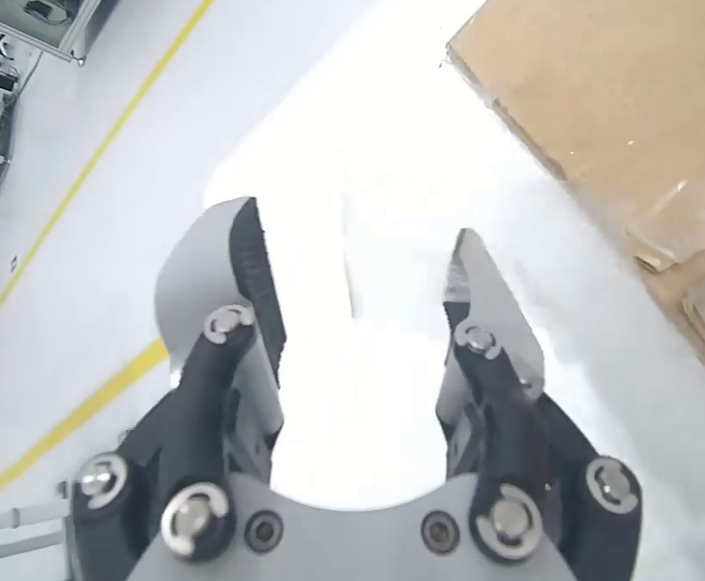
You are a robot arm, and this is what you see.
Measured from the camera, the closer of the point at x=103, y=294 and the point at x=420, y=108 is the point at x=420, y=108.
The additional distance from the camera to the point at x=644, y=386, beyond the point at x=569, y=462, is 16.4 centimeters.
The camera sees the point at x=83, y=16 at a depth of 256.8 centimeters.
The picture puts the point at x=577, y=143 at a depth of 12.5 centimeters.
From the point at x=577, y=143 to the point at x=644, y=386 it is 18.5 centimeters.
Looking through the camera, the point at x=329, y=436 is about 37.8 centimeters away.
